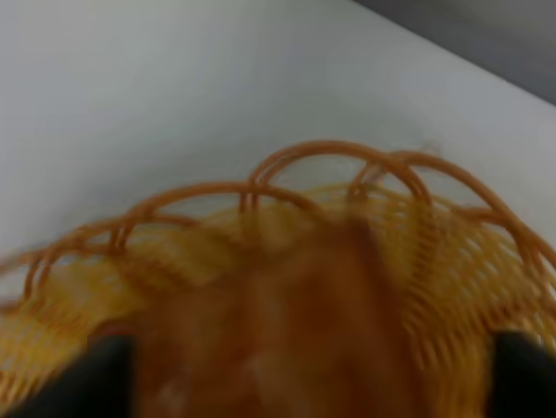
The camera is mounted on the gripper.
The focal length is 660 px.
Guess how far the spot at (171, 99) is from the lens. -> 22.3 centimeters
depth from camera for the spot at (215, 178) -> 21.1 centimeters
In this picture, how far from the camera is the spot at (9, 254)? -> 21.6 centimeters
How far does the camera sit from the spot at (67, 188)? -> 22.0 centimeters
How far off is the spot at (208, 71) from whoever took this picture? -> 22.4 centimeters
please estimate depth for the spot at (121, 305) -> 19.6 centimeters
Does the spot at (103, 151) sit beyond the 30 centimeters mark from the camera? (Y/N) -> N
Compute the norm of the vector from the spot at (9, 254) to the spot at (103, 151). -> 4.4 centimeters
